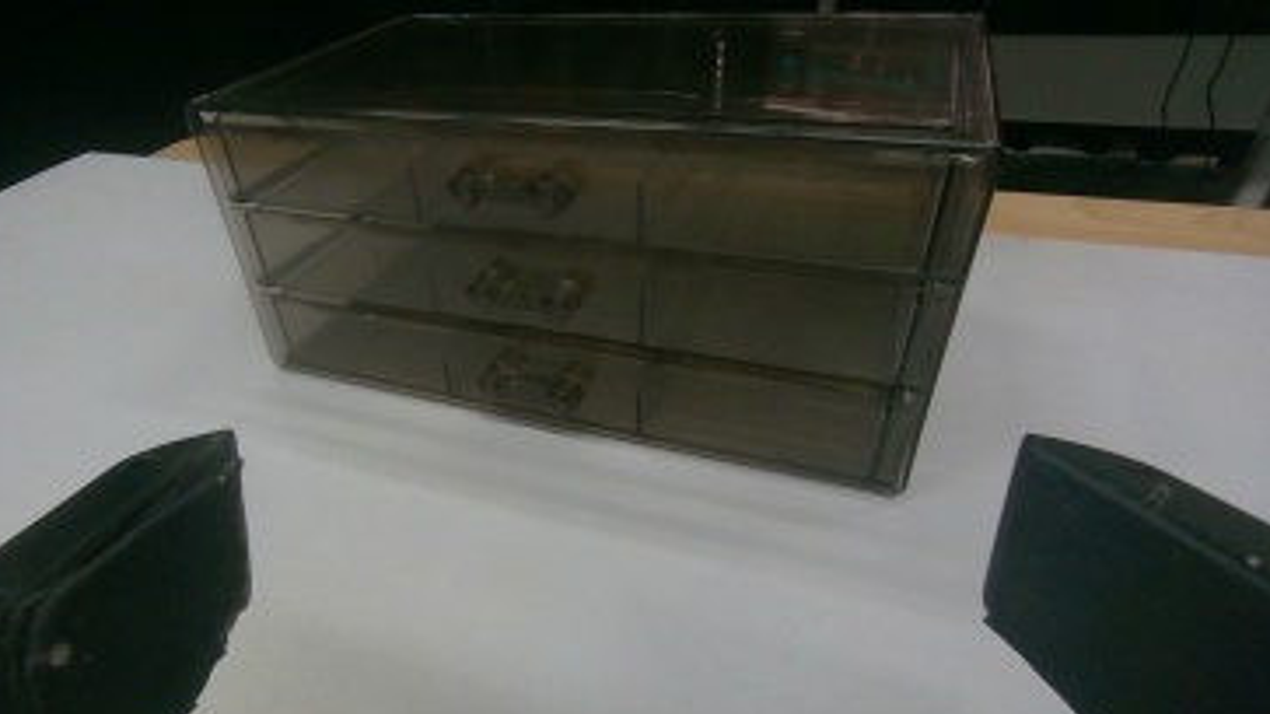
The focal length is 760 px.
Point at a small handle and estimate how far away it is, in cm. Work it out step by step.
Location: (509, 288)
Edges: (471, 284), (582, 296)
Apparent size = √((582 − 471)² + (296 − 284)²) = 112 px
Real size ≈ 3.5 cm
Depth = focal length × real size ÷ apparent size = 760 × 3.5 ÷ 112 = 23.8 cm
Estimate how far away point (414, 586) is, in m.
0.215
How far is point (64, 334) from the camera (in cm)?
34.6
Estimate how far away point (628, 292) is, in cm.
22.0
